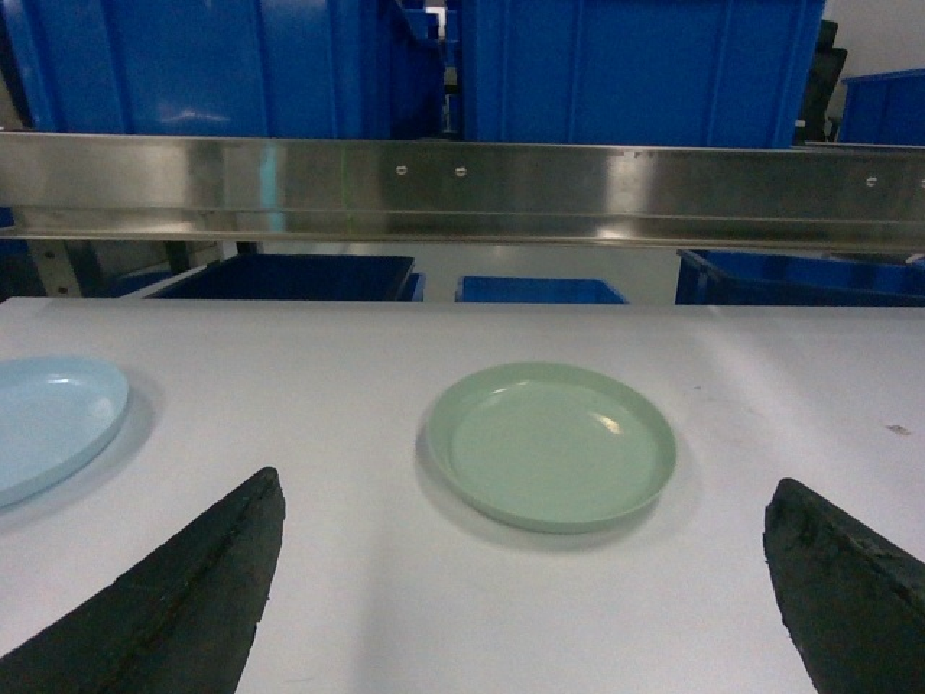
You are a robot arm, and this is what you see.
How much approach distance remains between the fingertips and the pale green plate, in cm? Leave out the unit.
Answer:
27.6
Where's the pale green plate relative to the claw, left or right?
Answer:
right
